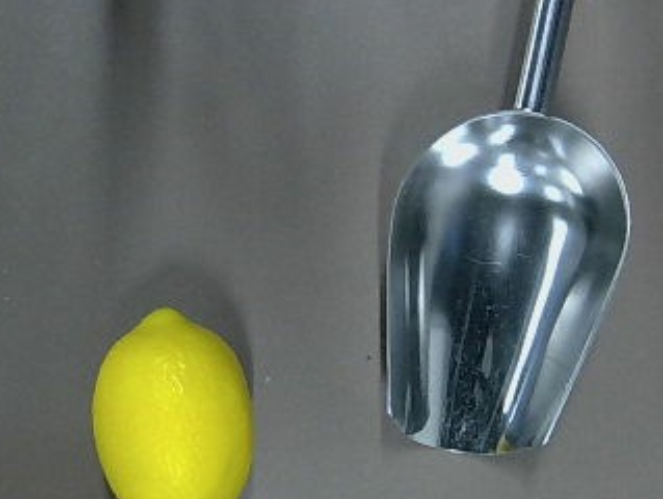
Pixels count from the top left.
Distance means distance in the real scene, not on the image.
How far does the spot at (535, 152) sit from the spot at (109, 302)?
0.192 metres
The spot at (52, 192) is how far from the camera?
0.422 metres
Quick one: the spot at (233, 412) or the spot at (659, 44), which is farther out from the camera?
the spot at (659, 44)
Depth of the spot at (535, 152) from the viewer?
0.396 metres
Report the depth value at the spot at (109, 302).
0.420 metres
How far is the spot at (616, 40) from where the picture was taken?
0.447 metres
